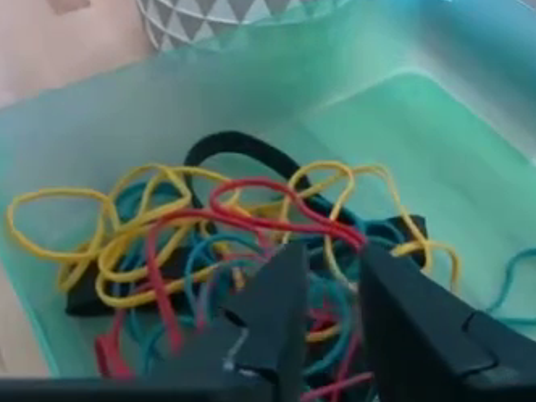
[request] Which edge of the photo, right or left, is the mint-green bin @ x=417, y=78 farther from?
Options: right | left
[reply] left
[request] To hide the part of the mint-green bin @ x=417, y=78, which half of the photo should you cover, the right or left?
Options: left | right
[reply] right
